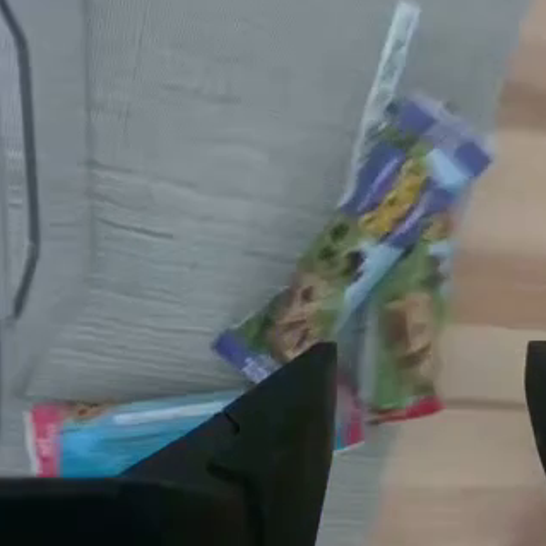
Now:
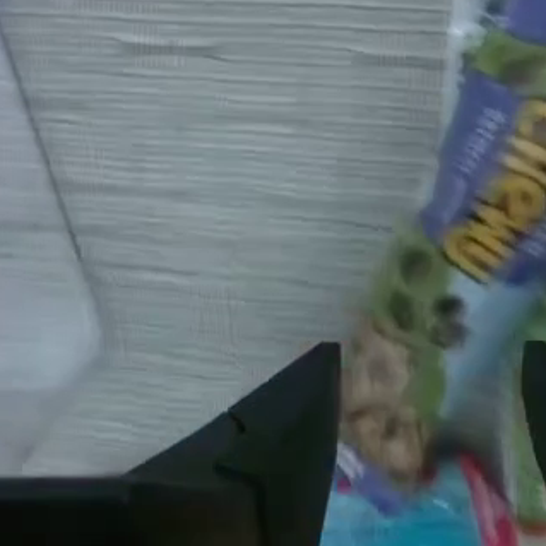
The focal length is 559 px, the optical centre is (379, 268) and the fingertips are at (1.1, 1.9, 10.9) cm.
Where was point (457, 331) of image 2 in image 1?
[355, 273]
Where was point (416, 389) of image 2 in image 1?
[325, 305]
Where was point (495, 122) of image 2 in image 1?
[394, 162]
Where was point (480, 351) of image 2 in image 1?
[368, 283]
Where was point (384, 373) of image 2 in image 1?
[310, 295]
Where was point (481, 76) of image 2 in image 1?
[390, 140]
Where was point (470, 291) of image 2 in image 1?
[367, 249]
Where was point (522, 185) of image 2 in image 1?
[402, 193]
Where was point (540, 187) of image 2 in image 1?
[409, 194]
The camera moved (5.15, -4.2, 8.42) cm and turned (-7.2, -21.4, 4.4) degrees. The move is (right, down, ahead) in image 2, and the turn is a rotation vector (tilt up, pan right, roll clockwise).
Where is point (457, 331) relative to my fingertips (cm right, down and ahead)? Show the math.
In image 1: (355, 273)
Lens distortion: small
Without the rotation = (355, 273) rotated by (7.2, 21.4, -4.4) degrees = (569, 193)
Parallax in y = 193 − 331 = -138 px
Pixels from centre = 193 − 268 = -75 px
Depth = (focal length × move down − pixels from centre × move ahead) ÷ parallax = (559 × (-4.2) − (-75) × 8.42) ÷ (-138) = (-2347.8 − (-631.5)) ÷ (-138) = -1716.3 ÷ (-138) = 12.4 cm
Right of the camera = (x − centre x) × depth ÷ focal length = (457 − 379) × 12.4 ÷ 559 = 1.7 cm
Down from the camera = (y − centre y) × depth ÷ focal length = (331 − 268) × 12.4 ÷ 559 = 1.4 cm
From the fingertips = (right, down, depth) − fingertips = (1.7, 1.4, 12.4) − (1.1, 1.9, 10.9) = (0.6, -0.5, 1.5) cm
Between the fingers? no
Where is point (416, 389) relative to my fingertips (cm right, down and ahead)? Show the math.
In image 1: (325, 305)
Lens distortion: small
Without the rotation = (325, 305) rotated by (7.2, 21.4, -4.4) degrees = (538, 230)
Parallax in y = 230 − 389 = -159 px
Pixels from centre = 230 − 268 = -38 px
Depth = (focal length × move down − pixels from centre × move ahead) ÷ parallax = (559 × (-4.2) − (-38) × 8.42) ÷ (-159) = (-2347.8 − (-319.96)) ÷ (-159) = -2027.84 ÷ (-159) = 12.8 cm
Right of the camera = (x − centre x) × depth ÷ focal length = (416 − 379) × 12.8 ÷ 559 = 0.8 cm
Down from the camera = (y − centre y) × depth ÷ focal length = (389 − 268) × 12.8 ÷ 559 = 2.8 cm
From the fingertips = (right, down, depth) − fingertips = (0.8, 2.8, 12.8) − (1.1, 1.9, 10.9) = (-0.3, 0.9, 1.9) cm
Between the fingers? maybe
